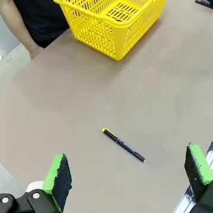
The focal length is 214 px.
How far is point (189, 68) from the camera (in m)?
0.65
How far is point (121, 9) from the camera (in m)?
0.79
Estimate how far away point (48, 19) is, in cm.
81.0
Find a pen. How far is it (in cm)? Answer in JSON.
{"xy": [123, 145], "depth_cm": 51.9}
